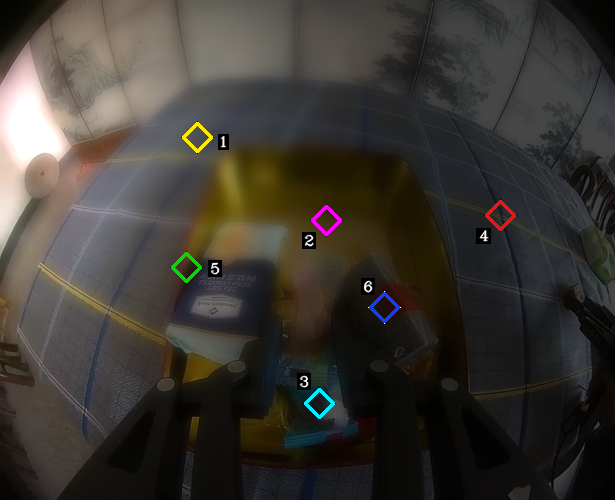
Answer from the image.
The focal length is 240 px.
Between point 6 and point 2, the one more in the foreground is point 6.
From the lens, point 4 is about 239 mm away.
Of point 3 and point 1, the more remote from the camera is point 1.
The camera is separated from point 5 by 137 mm.
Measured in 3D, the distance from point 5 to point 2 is 131 mm.
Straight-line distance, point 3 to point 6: 58 mm.
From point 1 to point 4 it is 449 mm.
